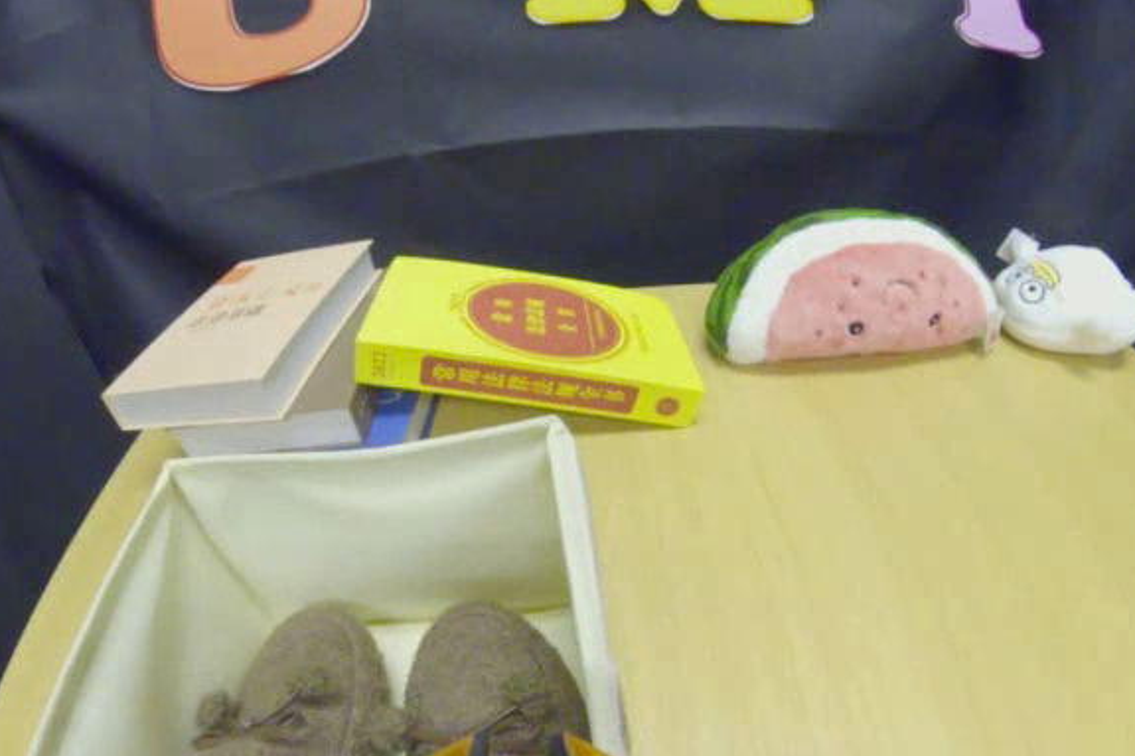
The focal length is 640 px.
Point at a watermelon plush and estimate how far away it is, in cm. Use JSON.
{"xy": [855, 291], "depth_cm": 48.8}
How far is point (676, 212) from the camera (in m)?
0.74
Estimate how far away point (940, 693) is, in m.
0.29
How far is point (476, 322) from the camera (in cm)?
48.4
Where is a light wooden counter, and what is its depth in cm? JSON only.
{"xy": [946, 573], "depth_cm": 35.6}
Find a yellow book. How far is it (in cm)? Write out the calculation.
Location: (529, 338)
Edge pixels: (368, 317), (693, 362)
Size in pixels = √((693 - 368)² + (362 - 317)²) = 328 px
Real size ≈ 26.2 cm
Distance = focal length × real size / size in pixels = 640 × 26.2 / 328 = 51.1 cm
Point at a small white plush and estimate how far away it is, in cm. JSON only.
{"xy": [1070, 301], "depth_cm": 47.4}
